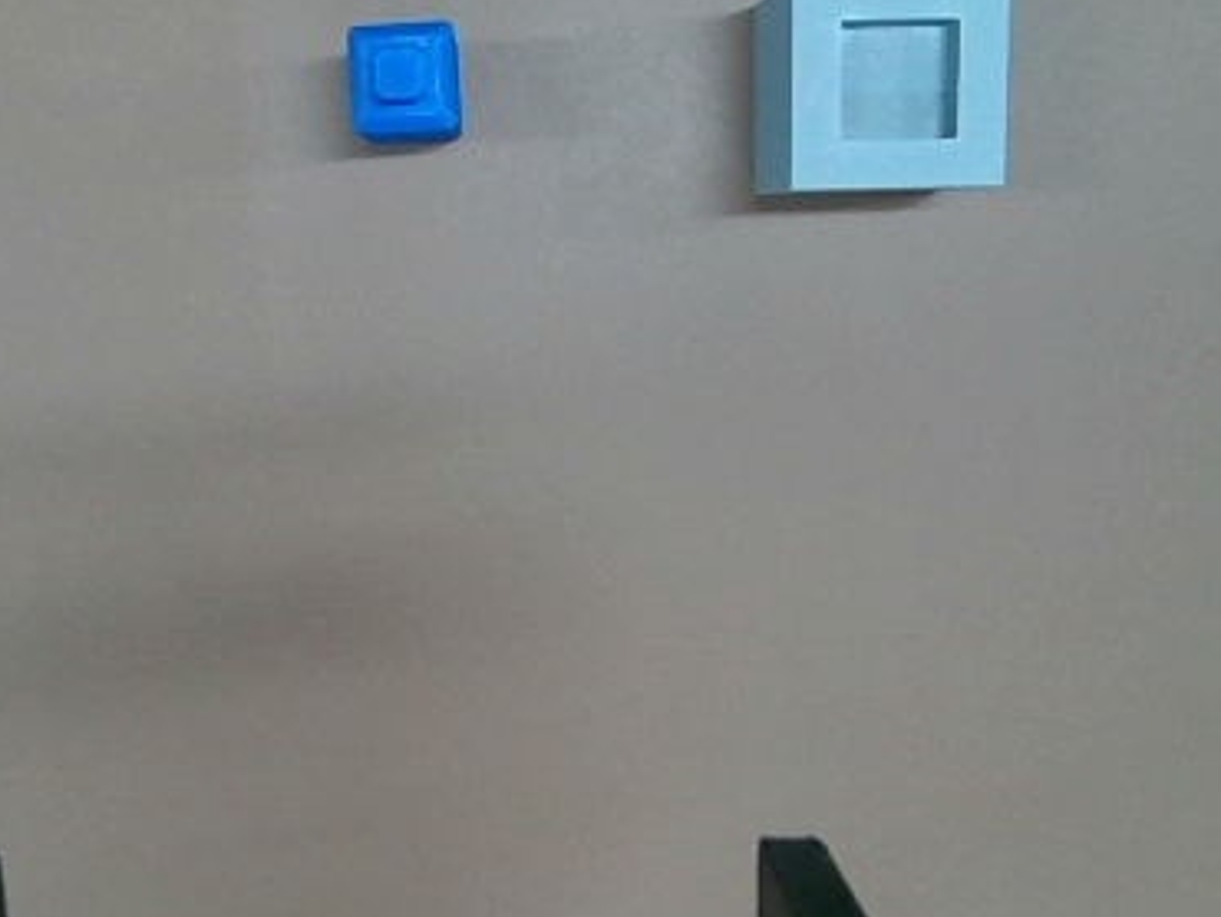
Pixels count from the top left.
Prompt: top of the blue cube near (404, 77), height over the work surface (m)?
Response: 0.074 m

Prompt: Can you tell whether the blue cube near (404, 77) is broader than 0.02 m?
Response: yes

